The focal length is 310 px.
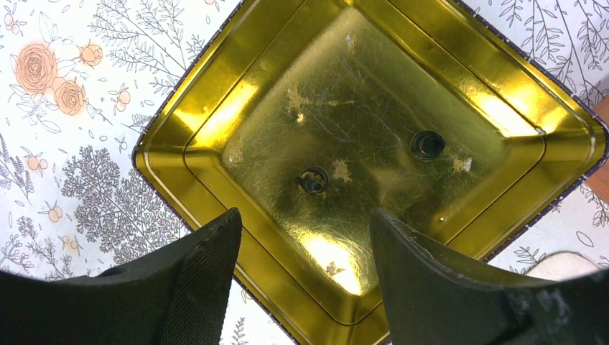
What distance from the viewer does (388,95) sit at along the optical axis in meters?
0.189

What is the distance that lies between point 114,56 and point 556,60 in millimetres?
295

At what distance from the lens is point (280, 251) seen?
203 mm

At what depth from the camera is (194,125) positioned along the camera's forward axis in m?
0.205

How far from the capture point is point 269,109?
8.11 inches

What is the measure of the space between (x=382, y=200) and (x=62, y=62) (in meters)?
0.269

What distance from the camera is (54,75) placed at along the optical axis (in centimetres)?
24.7

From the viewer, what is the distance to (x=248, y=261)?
0.584ft

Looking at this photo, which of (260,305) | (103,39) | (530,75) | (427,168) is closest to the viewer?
(530,75)

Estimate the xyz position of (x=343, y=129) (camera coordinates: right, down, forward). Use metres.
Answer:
(0.023, -0.029, 0.196)

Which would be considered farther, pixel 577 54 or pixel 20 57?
pixel 20 57

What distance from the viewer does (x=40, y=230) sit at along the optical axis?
0.262m

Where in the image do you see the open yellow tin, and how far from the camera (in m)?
(216, 115), 0.212 m

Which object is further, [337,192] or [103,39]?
[103,39]

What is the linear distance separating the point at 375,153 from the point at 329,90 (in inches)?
1.93

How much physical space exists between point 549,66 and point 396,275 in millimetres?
159

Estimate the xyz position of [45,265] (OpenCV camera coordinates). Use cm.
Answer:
(-22.4, 7.7, 26.3)

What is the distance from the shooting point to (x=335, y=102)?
0.196 meters
